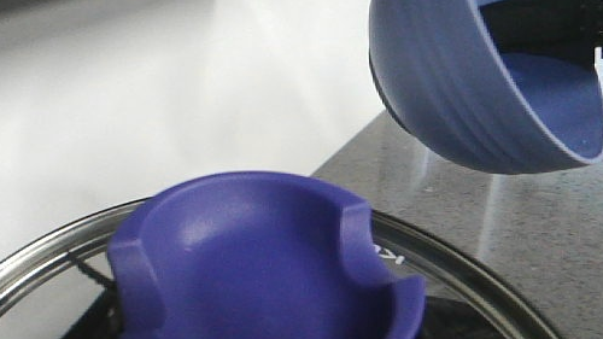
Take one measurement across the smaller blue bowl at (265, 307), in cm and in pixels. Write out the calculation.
Actual size ≈ 5.2 cm
Edge pixels: (119, 292), (423, 292)
Apparent size = 423 - 119 = 304 px
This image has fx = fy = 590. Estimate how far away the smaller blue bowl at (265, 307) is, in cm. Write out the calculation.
Distance from the camera = focal length × actual size / apparent size = 590 × 5.2 / 304 = 10.1 cm
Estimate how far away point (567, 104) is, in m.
0.328
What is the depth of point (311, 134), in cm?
69.4
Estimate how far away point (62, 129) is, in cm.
37.2
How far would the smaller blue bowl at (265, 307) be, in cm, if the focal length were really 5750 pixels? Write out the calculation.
Distance from the camera = focal length × actual size / apparent size = 5750 × 5.2 / 304 = 98.4 cm
